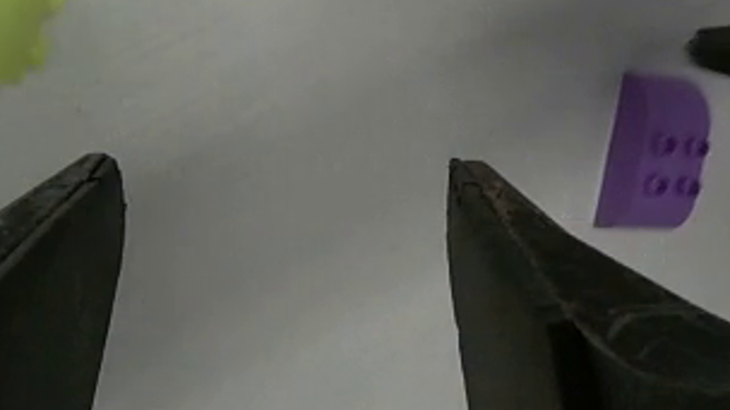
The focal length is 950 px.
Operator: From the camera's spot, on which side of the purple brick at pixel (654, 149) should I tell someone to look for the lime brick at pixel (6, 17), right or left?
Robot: left
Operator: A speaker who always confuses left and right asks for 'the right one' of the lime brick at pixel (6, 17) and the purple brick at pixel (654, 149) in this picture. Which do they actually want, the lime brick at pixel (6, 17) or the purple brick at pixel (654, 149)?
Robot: the lime brick
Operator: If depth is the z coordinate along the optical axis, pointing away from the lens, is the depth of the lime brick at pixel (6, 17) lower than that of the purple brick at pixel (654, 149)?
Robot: yes
